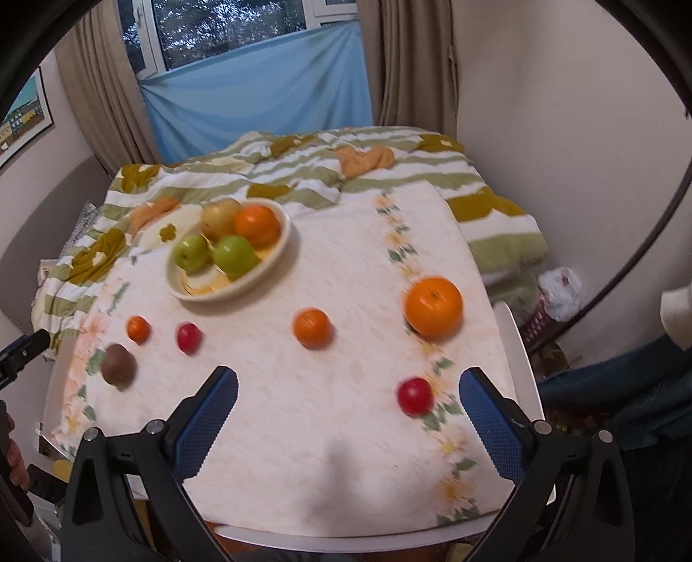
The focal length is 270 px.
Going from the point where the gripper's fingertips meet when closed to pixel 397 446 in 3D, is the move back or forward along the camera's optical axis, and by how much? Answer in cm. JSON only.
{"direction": "forward", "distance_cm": 6.6}

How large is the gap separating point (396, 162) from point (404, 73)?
0.64m

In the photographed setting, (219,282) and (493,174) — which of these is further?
(493,174)

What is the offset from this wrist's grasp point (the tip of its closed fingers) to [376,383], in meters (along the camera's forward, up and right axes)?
(0.104, -0.044, 0.026)

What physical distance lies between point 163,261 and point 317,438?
39.0 centimetres

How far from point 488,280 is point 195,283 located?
52.9 centimetres

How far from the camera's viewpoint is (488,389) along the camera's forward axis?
8.5cm

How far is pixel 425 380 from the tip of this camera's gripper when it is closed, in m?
0.11

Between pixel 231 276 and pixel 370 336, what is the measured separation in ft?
0.60

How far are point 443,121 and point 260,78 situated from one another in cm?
102.2

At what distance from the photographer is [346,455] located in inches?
7.67

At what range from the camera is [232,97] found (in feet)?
3.56

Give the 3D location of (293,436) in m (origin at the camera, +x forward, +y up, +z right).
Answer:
(0.209, -0.125, -0.047)

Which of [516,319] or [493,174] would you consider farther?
[493,174]

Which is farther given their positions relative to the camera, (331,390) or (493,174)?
(493,174)

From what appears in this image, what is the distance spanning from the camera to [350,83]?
1.12 m

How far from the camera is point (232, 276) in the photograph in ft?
0.99

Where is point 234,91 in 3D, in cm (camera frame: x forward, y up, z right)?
(106.1, 114.0, -62.8)

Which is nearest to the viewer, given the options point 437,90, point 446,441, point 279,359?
point 446,441

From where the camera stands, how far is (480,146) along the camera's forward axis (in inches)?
36.33

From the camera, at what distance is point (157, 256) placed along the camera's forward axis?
39.7cm

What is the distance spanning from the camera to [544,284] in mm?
588

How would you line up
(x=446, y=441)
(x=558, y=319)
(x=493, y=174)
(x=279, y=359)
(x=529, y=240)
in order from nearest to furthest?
(x=446, y=441), (x=279, y=359), (x=529, y=240), (x=558, y=319), (x=493, y=174)

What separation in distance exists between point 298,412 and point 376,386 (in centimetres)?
7.5

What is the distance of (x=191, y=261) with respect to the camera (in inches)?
12.40

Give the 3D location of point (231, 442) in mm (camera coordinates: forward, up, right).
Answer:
(206, -138, -109)

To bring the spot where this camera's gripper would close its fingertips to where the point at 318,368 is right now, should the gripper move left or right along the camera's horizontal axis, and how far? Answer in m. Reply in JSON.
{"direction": "left", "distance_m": 0.028}
